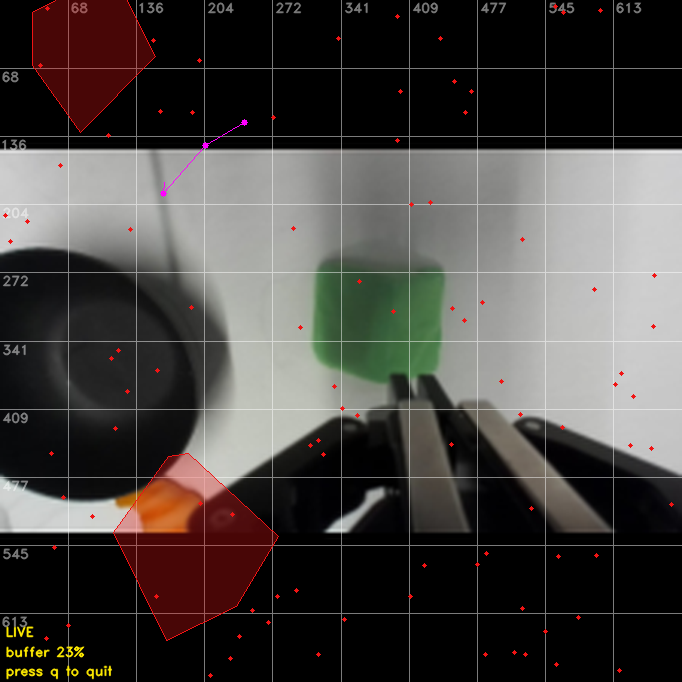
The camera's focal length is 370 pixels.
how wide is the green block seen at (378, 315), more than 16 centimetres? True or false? false
